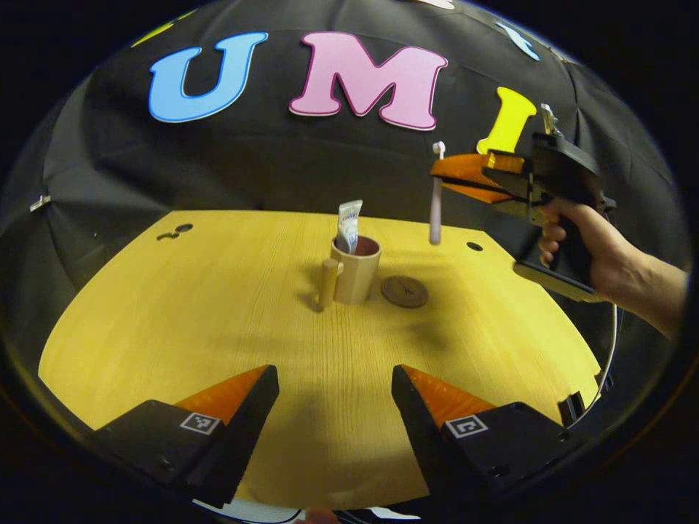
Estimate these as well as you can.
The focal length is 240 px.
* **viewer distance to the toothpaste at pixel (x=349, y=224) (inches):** 12
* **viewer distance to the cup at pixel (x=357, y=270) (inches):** 13
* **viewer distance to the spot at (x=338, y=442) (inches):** 7
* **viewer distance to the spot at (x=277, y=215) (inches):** 25
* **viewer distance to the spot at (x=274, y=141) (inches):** 19
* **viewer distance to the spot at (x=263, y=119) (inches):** 17
